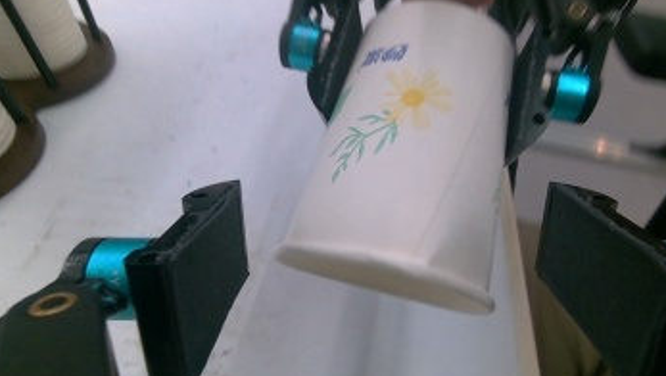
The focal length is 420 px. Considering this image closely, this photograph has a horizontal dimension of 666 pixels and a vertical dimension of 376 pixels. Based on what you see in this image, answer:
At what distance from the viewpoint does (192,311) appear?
7.7cm

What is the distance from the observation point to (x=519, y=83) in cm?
12.6

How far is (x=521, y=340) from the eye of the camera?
206mm

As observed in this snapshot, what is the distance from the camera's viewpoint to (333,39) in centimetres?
13.8

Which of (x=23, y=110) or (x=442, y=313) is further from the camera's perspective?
(x=23, y=110)

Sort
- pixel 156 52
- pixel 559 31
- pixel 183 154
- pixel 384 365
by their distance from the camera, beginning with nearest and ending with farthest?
pixel 559 31 → pixel 384 365 → pixel 183 154 → pixel 156 52

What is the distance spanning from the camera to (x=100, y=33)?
0.353 m

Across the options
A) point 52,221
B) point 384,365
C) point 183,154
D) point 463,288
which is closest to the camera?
point 463,288

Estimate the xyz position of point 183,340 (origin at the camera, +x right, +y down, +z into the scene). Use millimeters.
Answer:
(-26, 27, 73)

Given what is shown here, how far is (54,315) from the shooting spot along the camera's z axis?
0.203 ft

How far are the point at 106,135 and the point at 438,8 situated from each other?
25.3 centimetres

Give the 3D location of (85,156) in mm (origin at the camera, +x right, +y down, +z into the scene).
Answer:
(-161, -20, 281)

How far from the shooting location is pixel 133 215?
0.251m

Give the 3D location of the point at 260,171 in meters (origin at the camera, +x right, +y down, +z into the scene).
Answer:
(-0.047, -0.010, 0.277)

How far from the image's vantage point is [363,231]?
99mm

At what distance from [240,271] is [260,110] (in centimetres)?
23.2

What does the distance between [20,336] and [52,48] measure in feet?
1.028

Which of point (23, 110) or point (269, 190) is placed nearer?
point (269, 190)

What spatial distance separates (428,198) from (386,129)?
0.022m

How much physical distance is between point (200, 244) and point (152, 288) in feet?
0.043

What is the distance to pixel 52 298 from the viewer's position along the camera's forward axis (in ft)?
0.217

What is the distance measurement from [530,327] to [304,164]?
16.8 cm
